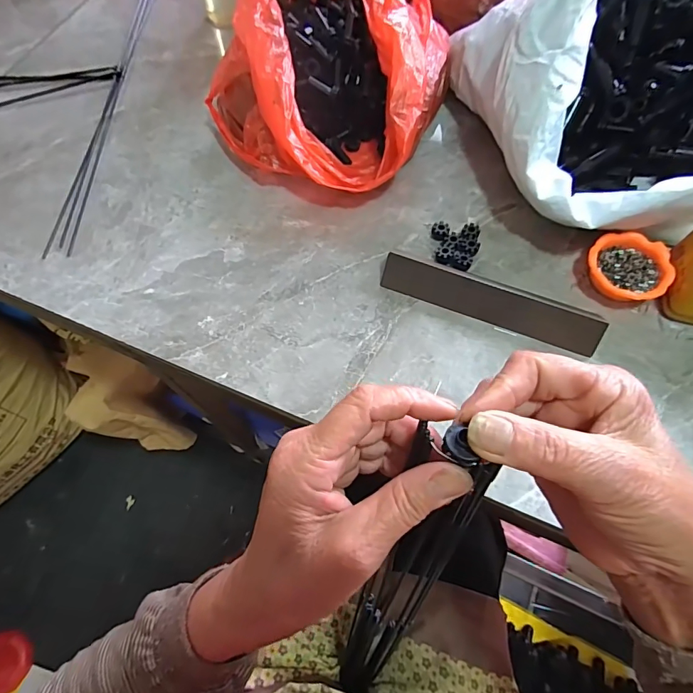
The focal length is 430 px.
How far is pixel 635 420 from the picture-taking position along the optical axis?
7.82 inches

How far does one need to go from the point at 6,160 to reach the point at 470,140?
59.7 centimetres

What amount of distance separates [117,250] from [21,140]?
24.8 centimetres

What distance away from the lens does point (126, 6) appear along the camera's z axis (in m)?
0.690

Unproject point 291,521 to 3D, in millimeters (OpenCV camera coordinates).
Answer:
(-24, 77, 187)

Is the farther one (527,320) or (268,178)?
(268,178)

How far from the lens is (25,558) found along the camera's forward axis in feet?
3.581

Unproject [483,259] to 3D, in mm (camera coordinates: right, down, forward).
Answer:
(148, -94, 479)

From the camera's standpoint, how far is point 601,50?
19.02 inches

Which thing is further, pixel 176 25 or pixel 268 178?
pixel 176 25

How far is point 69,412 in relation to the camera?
0.843 metres

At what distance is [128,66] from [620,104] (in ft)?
2.119

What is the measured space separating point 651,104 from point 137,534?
4.388ft

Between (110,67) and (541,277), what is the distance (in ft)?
2.150

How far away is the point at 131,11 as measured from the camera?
0.682 metres

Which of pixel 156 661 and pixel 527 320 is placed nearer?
pixel 156 661

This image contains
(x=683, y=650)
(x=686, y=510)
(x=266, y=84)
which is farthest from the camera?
(x=266, y=84)

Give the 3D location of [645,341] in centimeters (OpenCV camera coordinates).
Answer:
(29.4, -0.4, 43.8)

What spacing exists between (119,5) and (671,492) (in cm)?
93.2

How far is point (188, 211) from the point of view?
510mm

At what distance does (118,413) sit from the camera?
0.858 meters

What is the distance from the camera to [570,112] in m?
0.490

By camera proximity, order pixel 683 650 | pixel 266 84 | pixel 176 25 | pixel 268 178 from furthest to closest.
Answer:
pixel 176 25
pixel 268 178
pixel 266 84
pixel 683 650
